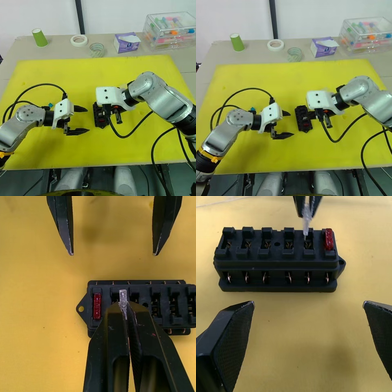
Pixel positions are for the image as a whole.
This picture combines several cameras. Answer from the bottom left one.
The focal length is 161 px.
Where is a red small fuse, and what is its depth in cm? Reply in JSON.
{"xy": [98, 305], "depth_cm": 12.8}
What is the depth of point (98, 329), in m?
0.071
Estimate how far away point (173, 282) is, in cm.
15.3
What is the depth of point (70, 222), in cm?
13.1
